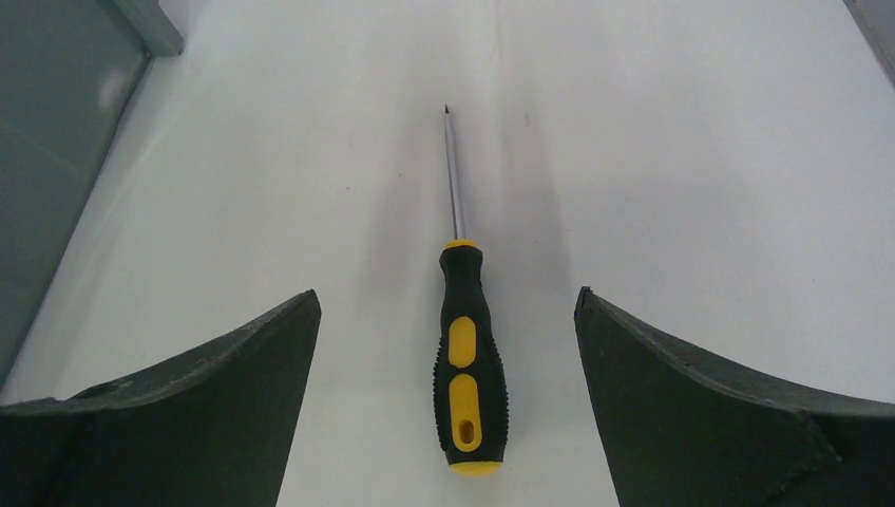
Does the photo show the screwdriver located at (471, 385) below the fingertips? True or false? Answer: true
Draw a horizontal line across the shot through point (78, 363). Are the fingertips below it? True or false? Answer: false
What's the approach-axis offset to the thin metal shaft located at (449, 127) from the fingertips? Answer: 5.8 inches
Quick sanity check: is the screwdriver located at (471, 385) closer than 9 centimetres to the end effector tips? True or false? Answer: true
